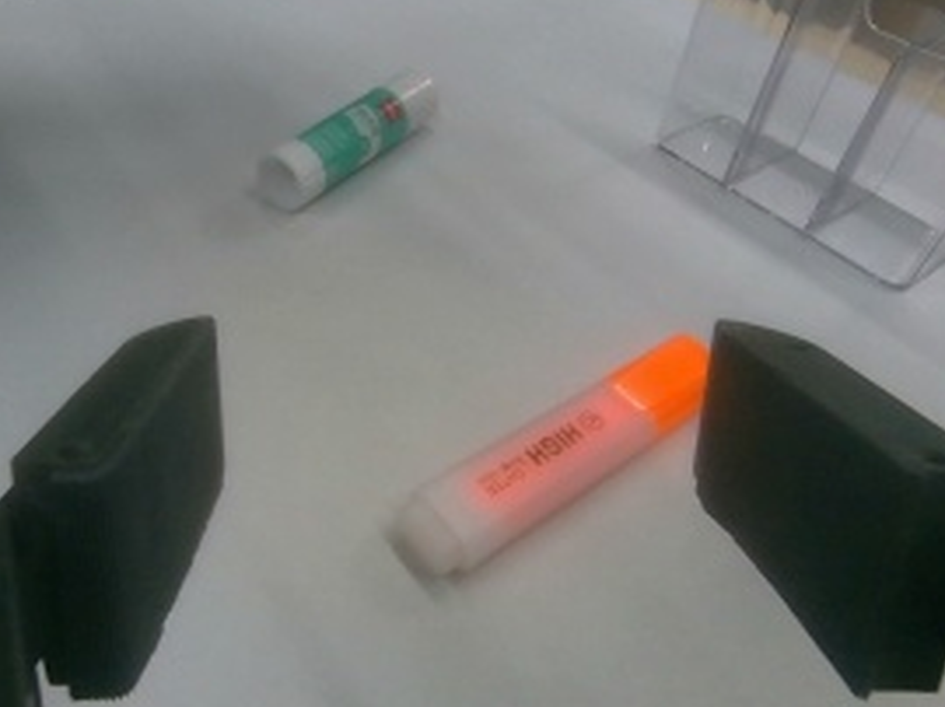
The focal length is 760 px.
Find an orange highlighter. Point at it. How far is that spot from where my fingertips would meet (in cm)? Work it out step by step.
Where the fingertips would meet: at (451, 359), depth ~ 11.2 cm
Orange highlighter: at (558, 456), depth ~ 21.3 cm
Forward = object depth - fingertip depth = 21.3 - 11.2 = 10.1 cm
Right of the fingertips ~ 3.8 cm
Down from the fingertips ~ 3.3 cm
Distance = sqrt(forward**2 + right**2 + down**2) = sqrt(10.1**2 + 3.8**2 + 3.3**2) = 11.3 cm
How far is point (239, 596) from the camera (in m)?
0.194
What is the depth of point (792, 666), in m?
0.189
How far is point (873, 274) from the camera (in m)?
0.301
